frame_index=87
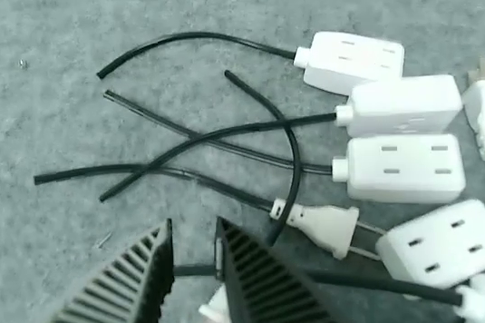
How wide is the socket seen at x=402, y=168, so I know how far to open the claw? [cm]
2.9 centimetres

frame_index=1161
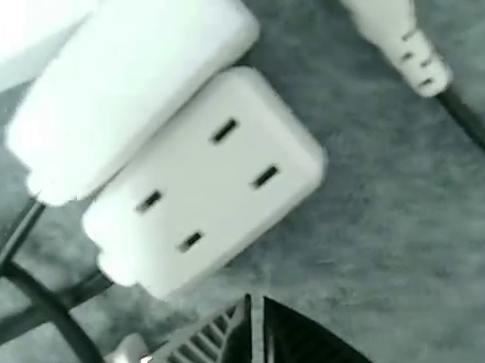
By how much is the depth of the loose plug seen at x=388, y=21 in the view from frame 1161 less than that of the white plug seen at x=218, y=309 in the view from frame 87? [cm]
6.5 centimetres

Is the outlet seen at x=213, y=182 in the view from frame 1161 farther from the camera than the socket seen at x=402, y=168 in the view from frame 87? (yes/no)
no

